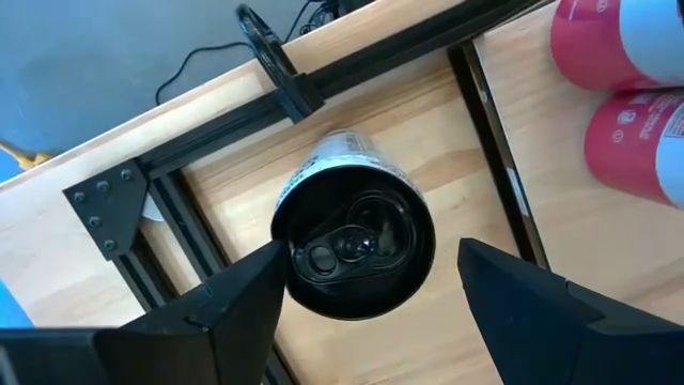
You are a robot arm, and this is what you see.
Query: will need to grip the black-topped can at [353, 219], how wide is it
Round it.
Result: 5 cm
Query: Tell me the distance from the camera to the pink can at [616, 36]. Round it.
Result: 15 cm
